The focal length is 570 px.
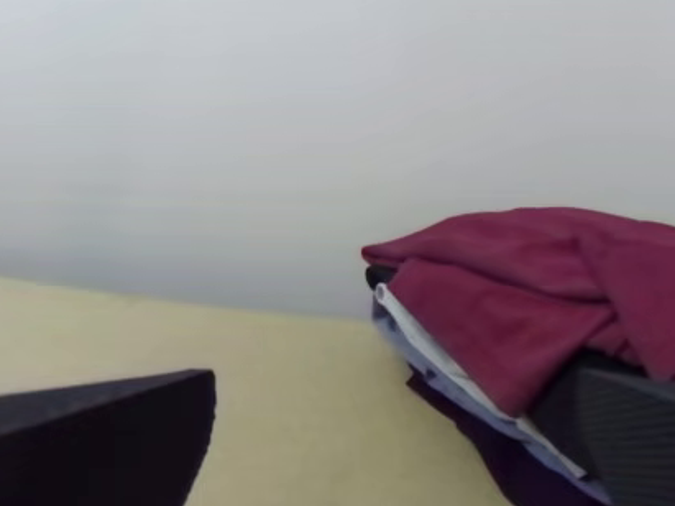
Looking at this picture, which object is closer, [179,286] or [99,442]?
[99,442]

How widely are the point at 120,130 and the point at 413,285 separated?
17.93 inches

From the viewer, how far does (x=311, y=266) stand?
2.113 feet

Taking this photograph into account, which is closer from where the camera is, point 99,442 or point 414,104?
point 99,442

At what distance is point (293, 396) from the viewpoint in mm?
418

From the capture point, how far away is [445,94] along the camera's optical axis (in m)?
0.579

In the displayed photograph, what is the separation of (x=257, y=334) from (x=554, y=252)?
0.987 ft

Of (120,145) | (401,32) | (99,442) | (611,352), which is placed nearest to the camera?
(99,442)

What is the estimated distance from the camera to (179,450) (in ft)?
0.285

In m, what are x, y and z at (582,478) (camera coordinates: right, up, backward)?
(0.127, -0.122, -0.262)

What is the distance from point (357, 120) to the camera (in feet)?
1.971

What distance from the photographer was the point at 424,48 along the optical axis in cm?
57.1

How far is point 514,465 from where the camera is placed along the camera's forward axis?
1.008 ft

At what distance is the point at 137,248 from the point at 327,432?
41.5 centimetres

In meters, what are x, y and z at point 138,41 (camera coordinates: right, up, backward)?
(-0.247, 0.252, -0.623)

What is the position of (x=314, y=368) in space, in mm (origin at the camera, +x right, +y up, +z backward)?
(-20, -96, -463)

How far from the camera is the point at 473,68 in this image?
567 millimetres

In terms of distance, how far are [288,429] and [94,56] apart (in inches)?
20.81

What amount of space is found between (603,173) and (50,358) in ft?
1.935

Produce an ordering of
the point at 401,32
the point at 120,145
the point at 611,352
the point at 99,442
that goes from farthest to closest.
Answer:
the point at 120,145 > the point at 401,32 > the point at 611,352 > the point at 99,442

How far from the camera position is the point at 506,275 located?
0.340m

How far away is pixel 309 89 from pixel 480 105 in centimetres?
18.7

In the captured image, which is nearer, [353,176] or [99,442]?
[99,442]
